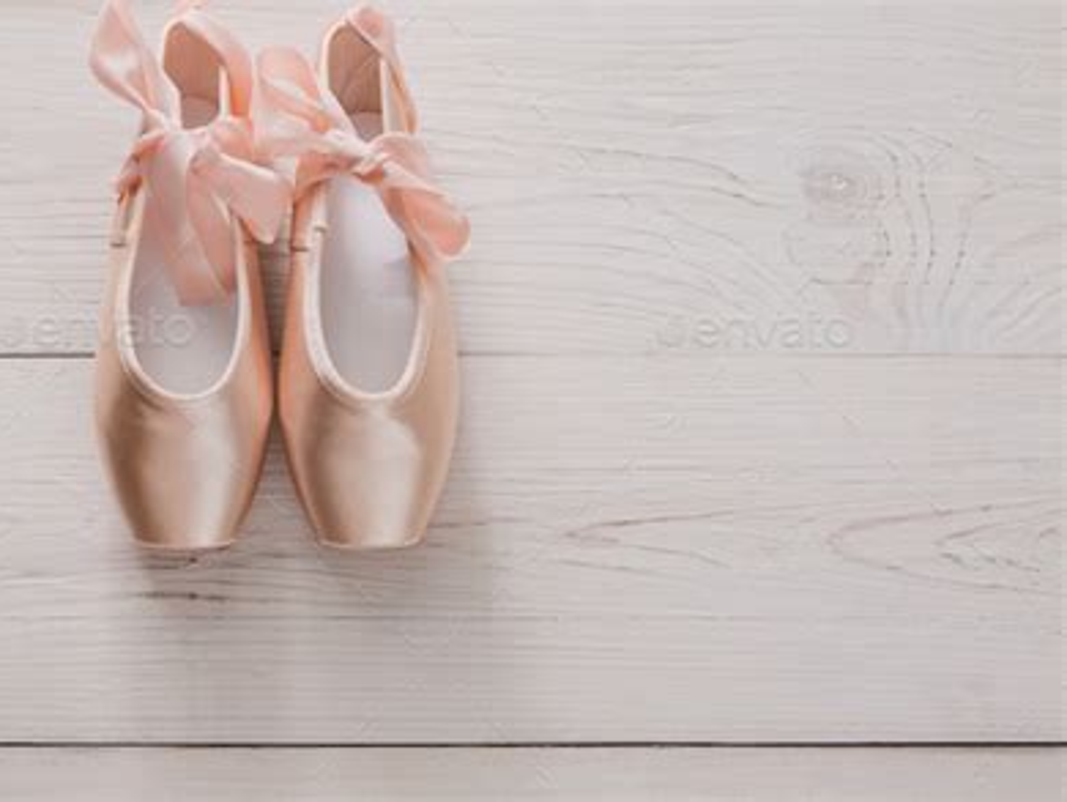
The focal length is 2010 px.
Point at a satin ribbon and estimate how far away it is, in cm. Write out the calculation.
Location: (354, 154)
Endpoints: (258, 72), (466, 244)
Size in pixels = √((466 − 258)² + (244 − 72)²) = 270 px
Physical size ≈ 11.3 cm
Depth = focal length × physical size ÷ size in pixels = 2010 × 11.3 ÷ 270 = 84.1 cm
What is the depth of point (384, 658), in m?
0.883
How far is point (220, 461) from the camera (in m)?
0.823
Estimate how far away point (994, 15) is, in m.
0.915
